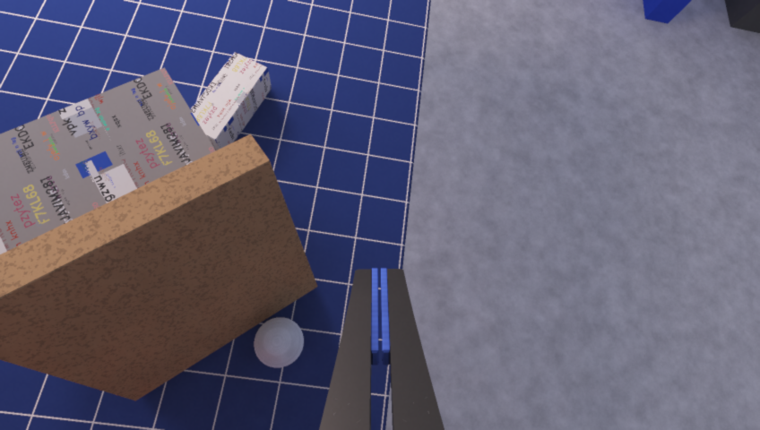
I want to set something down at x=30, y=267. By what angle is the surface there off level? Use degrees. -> 16
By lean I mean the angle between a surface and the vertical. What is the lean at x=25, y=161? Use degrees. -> 90
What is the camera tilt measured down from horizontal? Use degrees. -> 69
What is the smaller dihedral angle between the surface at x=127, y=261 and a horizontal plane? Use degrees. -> 74
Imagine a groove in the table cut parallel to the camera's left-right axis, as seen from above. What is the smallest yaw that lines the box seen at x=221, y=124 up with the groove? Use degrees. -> 65
